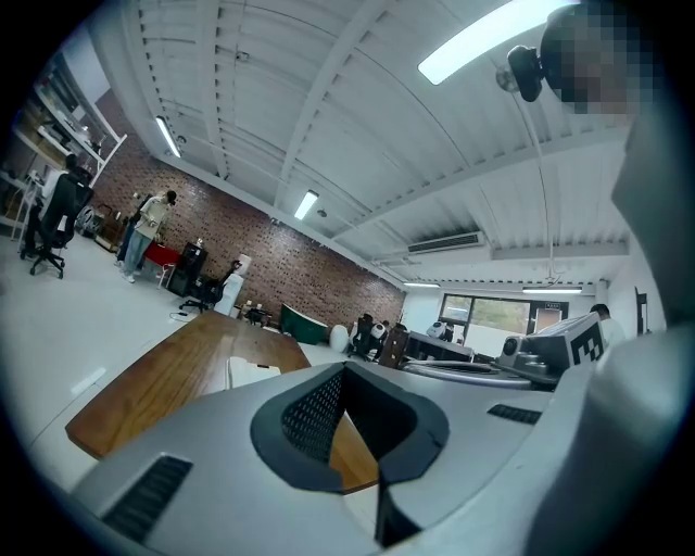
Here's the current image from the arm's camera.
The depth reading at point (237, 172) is 257 cm.
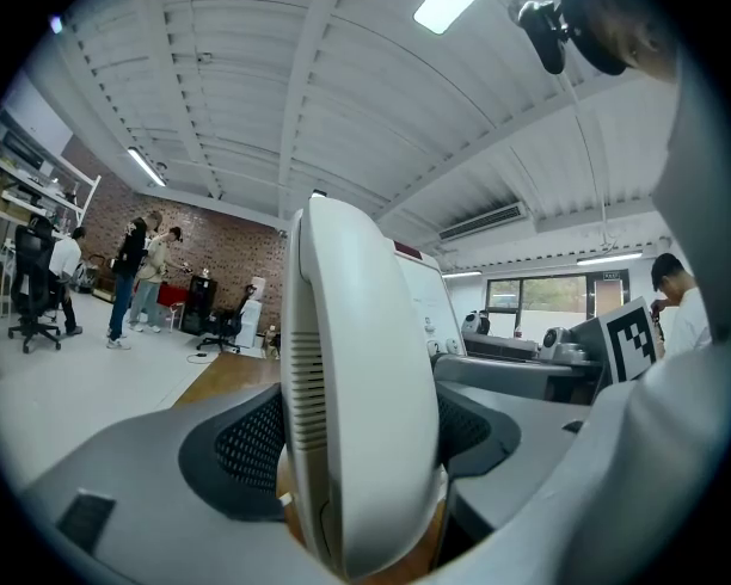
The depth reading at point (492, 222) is 195 cm.
